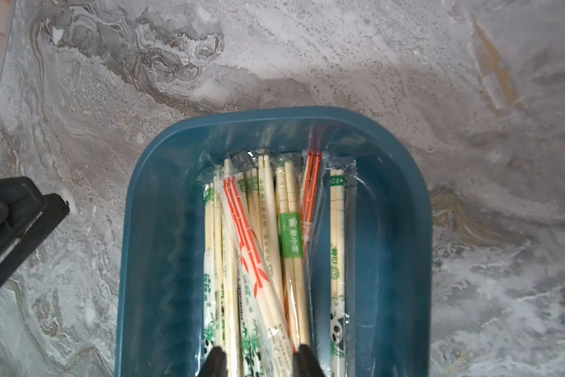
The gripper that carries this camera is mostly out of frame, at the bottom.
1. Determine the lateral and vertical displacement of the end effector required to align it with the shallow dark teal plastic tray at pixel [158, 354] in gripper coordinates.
It's 7.7 cm left and 9.3 cm down in the gripper's frame.
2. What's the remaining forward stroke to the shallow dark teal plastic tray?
That'd be 7.1 cm.
